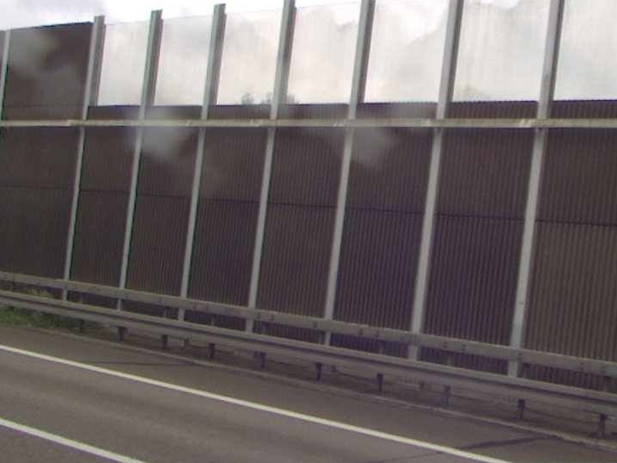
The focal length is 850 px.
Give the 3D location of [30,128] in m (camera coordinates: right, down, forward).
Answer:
(-6.87, -2.44, 22.46)

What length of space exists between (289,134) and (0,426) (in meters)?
10.7

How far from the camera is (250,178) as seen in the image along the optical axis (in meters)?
18.2

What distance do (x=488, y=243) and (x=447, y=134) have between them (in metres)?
2.15

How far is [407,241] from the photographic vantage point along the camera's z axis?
15.7 m

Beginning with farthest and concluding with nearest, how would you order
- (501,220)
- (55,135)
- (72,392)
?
1. (55,135)
2. (501,220)
3. (72,392)

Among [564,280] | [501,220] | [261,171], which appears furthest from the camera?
[261,171]

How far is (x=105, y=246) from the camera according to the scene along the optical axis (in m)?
20.8

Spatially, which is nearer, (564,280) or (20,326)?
(564,280)

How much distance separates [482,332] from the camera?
14.5m

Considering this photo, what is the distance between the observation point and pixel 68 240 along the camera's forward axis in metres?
21.7

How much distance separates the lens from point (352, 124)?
1639cm

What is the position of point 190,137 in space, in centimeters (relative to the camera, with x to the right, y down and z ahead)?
(-254, -198, 1942)

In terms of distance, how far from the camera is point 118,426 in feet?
28.4

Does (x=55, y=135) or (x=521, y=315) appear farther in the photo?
(x=55, y=135)

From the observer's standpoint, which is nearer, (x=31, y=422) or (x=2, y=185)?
(x=31, y=422)

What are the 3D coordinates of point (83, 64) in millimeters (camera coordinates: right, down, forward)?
(-5420, -3901, 21982)

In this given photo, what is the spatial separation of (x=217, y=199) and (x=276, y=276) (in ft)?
7.66

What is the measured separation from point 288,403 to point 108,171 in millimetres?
10766

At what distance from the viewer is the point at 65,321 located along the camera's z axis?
799 inches

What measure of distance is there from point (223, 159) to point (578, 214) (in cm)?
805

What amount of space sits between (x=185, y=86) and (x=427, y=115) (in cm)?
663

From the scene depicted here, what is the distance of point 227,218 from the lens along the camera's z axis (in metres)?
18.6
